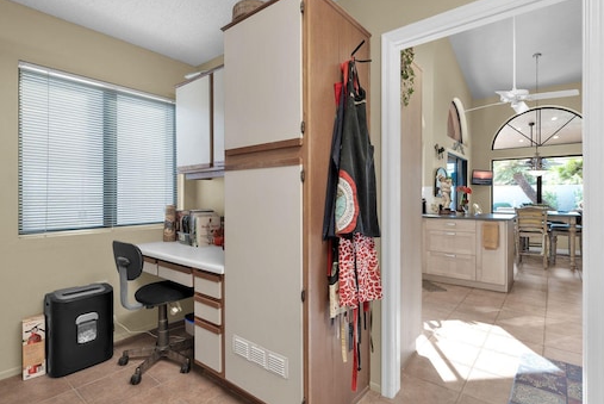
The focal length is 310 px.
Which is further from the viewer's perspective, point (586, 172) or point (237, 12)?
point (237, 12)

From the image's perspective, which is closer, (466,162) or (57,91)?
(57,91)

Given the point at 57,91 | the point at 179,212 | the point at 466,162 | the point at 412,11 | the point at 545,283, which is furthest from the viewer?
the point at 466,162

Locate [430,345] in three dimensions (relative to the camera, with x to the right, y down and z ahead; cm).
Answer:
(112, 124, 269)

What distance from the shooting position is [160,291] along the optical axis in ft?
7.80

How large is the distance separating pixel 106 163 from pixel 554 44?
6.59 m

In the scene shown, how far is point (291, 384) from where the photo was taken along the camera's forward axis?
5.26 ft

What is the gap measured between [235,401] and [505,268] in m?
3.64

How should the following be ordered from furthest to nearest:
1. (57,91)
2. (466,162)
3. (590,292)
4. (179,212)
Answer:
1. (466,162)
2. (179,212)
3. (57,91)
4. (590,292)

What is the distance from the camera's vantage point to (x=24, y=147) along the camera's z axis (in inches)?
91.8

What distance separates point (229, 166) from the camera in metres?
1.93

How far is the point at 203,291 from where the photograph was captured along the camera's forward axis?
209 cm

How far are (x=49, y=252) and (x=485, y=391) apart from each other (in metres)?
3.30

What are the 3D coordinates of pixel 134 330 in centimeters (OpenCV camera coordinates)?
(-154, 118, 288)

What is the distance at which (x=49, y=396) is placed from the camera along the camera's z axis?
2.03 metres

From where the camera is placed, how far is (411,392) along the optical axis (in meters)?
2.04

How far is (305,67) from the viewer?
154 cm

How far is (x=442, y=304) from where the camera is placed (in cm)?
368

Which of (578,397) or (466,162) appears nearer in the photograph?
(578,397)

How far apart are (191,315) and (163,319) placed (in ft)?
1.64

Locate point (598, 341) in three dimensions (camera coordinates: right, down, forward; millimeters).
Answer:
(1277, 598, 1328)

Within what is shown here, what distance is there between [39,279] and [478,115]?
8.81 metres

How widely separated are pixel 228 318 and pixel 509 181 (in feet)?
26.0
